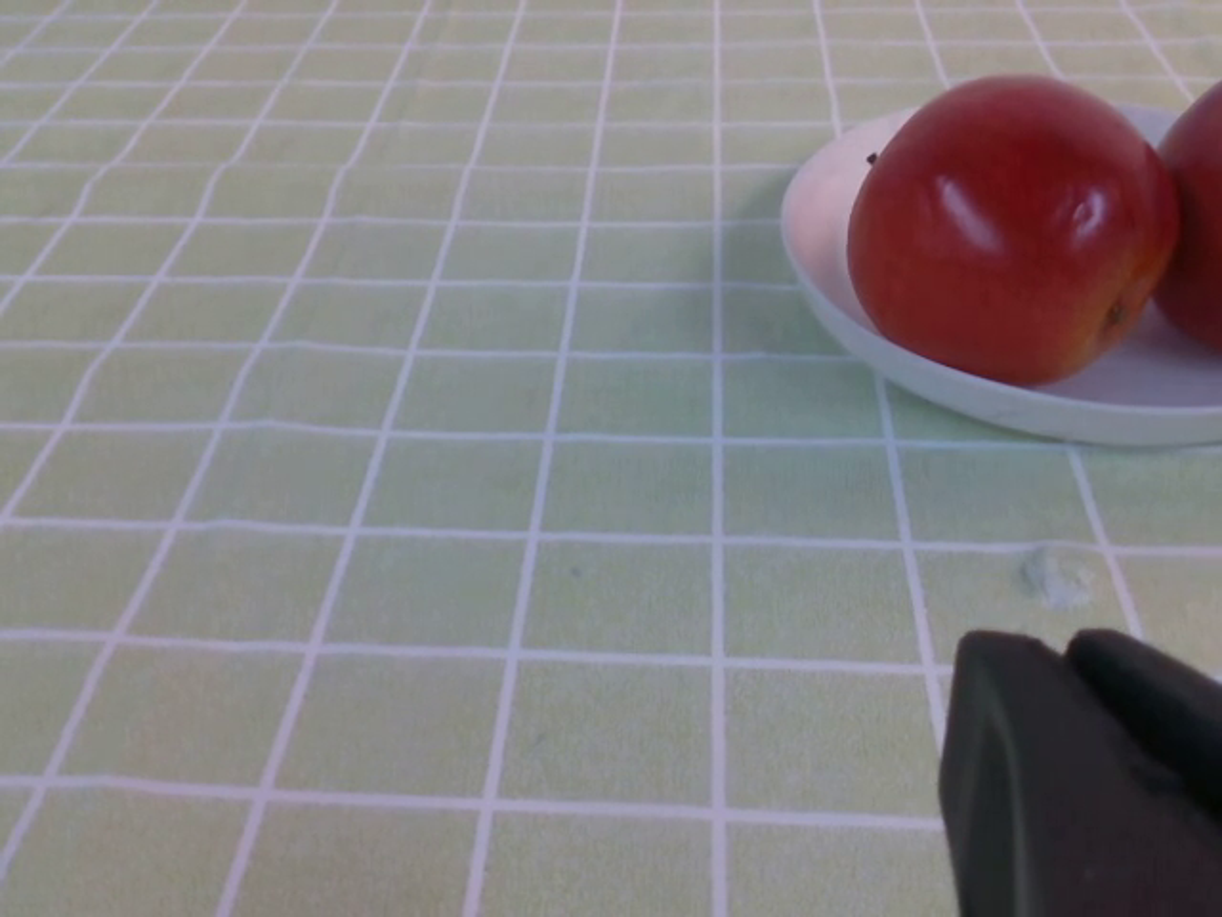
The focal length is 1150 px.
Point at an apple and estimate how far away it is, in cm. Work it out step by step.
Location: (1016, 214)
Opposite edges: (870, 171), (1155, 281)
Span in pixels = √((1155 - 870)² + (281 - 171)²) = 305 px
Actual span ≈ 7.8 cm
Depth = focal length × actual span / span in pixels = 1150 × 7.8 / 305 = 29.4 cm
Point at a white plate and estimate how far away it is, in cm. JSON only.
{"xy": [1152, 392], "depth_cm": 32.7}
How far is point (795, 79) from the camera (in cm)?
50.0
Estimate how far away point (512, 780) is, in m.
0.247
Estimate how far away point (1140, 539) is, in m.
0.290
